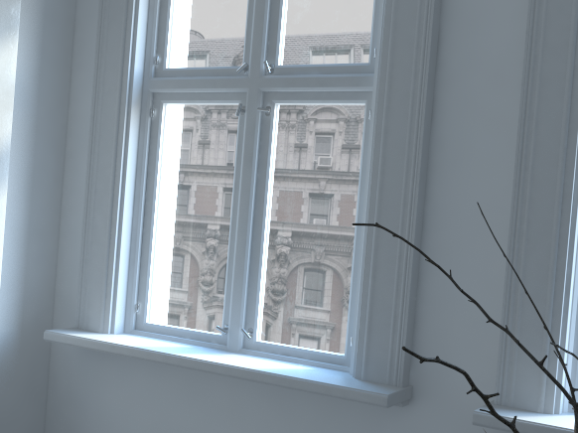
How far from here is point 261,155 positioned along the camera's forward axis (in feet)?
11.0

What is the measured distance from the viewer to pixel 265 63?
3320mm

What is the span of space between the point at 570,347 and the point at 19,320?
212cm

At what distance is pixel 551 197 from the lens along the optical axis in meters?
2.76

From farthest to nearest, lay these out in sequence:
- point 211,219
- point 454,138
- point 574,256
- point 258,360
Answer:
1. point 211,219
2. point 258,360
3. point 454,138
4. point 574,256

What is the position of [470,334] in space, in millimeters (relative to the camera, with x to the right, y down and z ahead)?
(584, 382, 2920)

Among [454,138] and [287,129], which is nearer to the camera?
[454,138]

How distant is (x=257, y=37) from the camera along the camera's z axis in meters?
3.36

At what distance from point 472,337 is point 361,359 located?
37cm

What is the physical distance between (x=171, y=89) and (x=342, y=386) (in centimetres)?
141

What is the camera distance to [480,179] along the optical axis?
293 centimetres

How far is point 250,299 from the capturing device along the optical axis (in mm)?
3359

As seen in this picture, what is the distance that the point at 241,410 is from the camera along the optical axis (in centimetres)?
329

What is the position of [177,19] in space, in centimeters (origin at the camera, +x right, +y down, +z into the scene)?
(-46, -81, 359)

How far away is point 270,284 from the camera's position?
335 centimetres

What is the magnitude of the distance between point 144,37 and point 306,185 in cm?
94

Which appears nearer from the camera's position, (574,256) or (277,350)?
(574,256)

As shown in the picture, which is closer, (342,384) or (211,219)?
(342,384)

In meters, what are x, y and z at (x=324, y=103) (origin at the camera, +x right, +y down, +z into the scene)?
(0.13, -0.41, 3.28)

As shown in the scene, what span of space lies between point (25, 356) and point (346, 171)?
155 centimetres

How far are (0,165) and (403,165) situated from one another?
1466 mm

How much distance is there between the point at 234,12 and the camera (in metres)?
3.47

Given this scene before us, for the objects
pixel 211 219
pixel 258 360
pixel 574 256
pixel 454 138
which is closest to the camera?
pixel 574 256
